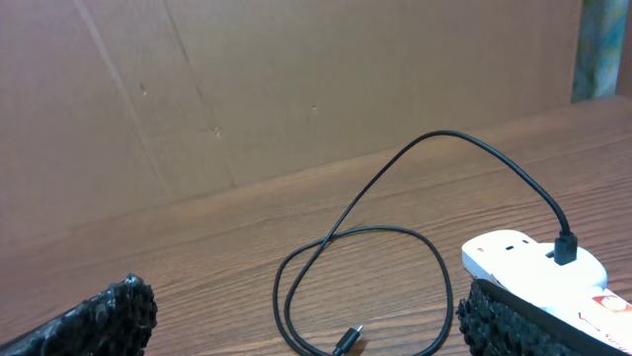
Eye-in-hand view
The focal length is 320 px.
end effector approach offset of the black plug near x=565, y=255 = 12 cm
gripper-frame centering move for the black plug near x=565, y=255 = 18 cm right, 8 cm down
